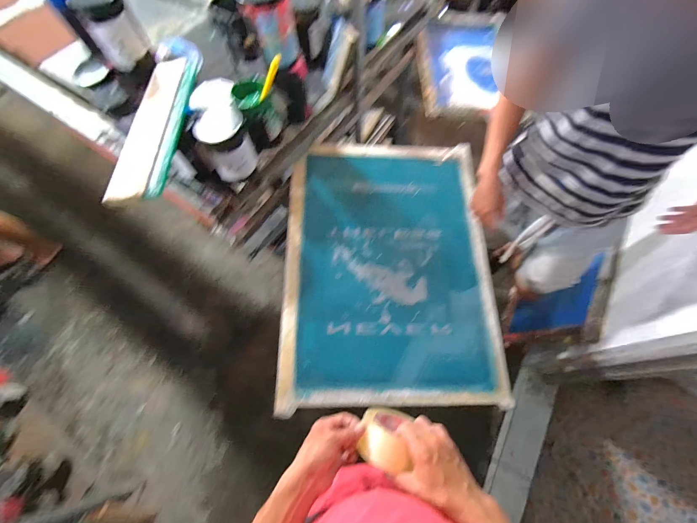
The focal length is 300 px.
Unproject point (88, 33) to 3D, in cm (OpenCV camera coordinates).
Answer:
(-63.4, -55.5, 74.3)

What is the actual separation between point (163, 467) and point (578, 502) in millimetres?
1588

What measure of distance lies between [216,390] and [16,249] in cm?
131.2

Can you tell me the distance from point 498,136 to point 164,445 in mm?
1611

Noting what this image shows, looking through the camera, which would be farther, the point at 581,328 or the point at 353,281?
the point at 581,328

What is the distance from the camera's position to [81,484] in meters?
1.070

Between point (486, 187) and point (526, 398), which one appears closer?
point (486, 187)

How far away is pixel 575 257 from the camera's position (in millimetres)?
848

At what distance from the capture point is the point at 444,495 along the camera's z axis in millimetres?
403

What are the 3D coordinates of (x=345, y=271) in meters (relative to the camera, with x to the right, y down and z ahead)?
(-0.008, 0.030, 0.873)

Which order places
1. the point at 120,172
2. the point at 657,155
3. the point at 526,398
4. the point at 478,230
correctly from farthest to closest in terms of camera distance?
the point at 526,398 → the point at 478,230 → the point at 120,172 → the point at 657,155

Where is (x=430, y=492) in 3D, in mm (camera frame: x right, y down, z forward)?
(111, 314, 414)

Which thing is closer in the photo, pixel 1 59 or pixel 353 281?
pixel 353 281

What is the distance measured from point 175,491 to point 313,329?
97.7 cm

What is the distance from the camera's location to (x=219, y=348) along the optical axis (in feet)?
4.856

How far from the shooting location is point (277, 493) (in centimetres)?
41.9

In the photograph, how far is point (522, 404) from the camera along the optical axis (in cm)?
122.8

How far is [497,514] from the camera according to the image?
38.8 centimetres

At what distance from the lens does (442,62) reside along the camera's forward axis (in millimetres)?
1175

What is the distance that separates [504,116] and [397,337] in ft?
1.953

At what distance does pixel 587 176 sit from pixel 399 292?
498 mm

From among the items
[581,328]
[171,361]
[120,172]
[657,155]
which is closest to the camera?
[657,155]

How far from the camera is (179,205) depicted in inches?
62.81
